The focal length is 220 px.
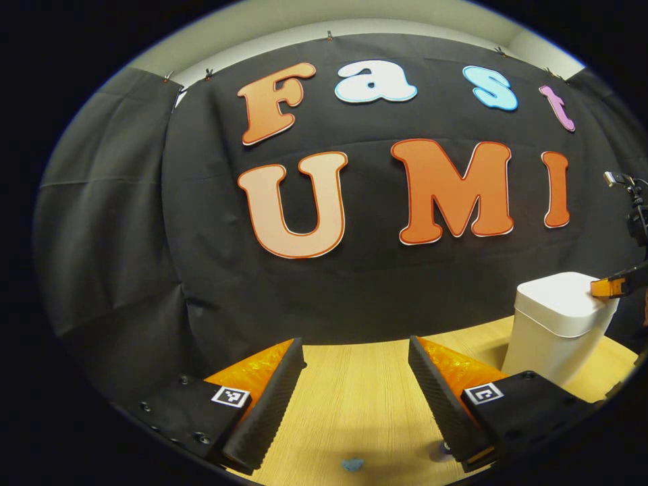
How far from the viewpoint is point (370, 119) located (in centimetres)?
45.9

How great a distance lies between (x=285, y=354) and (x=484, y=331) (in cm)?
71.3

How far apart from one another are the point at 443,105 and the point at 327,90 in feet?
1.05

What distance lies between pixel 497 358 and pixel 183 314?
0.91m

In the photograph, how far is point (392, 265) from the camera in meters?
0.54

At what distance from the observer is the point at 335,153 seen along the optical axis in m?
0.50

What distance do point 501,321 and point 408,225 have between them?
0.54m

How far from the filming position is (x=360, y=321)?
0.59 metres

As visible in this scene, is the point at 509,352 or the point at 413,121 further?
the point at 413,121

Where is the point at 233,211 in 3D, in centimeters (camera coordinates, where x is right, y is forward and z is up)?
(-26.8, 59.5, 10.5)

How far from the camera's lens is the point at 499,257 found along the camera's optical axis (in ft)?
1.55

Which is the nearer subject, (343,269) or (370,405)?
(370,405)

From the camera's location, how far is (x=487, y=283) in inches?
19.59

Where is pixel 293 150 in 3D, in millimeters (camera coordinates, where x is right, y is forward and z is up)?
(-86, 520, 274)

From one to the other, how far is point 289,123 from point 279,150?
9.2cm

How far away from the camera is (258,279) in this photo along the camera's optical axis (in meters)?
0.62

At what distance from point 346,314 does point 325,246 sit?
0.23m

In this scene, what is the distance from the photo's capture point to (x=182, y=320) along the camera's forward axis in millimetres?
512

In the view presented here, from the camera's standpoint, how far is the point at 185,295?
1.788ft

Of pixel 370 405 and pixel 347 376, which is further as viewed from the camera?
pixel 347 376

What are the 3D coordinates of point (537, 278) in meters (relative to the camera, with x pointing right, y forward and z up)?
(0.712, 0.449, -0.134)
